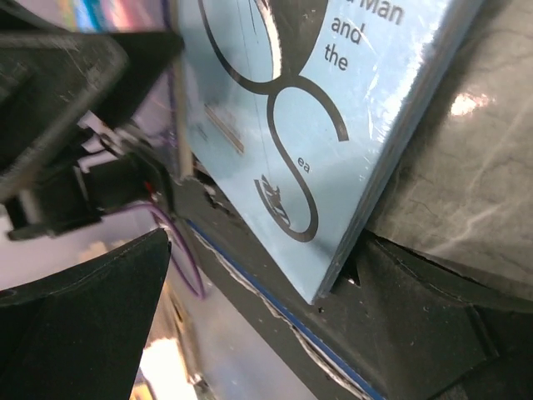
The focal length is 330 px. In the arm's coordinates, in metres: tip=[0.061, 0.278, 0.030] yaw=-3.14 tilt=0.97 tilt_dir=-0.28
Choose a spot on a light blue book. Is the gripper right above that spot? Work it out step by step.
Light blue book: at (310, 92)
Spot straight below the gripper: (288, 225)
Offset right in the image ~ 0.008 m
Offset up in the image ~ 0.067 m
Image right, in the arm's axes = (cos(yaw), sin(yaw)) = (cos(-3.14), sin(-3.14)) = (-1.000, -0.002)
Image up, in the arm's axes = (-sin(yaw), cos(yaw)) = (0.002, -1.000)
Move = offset right * image right + offset up * image up = 0.008 * (-1.000, -0.002) + 0.067 * (0.002, -1.000) = (-0.008, -0.067) m
Goal = tip + move = (0.061, 0.278) + (-0.008, -0.067) = (0.053, 0.211) m
Length of the move = sqrt((-0.008)**2 + (-0.067)**2) = 0.067 m
Lined up (within 0.02 m)? 0.067 >= 0.02, so no
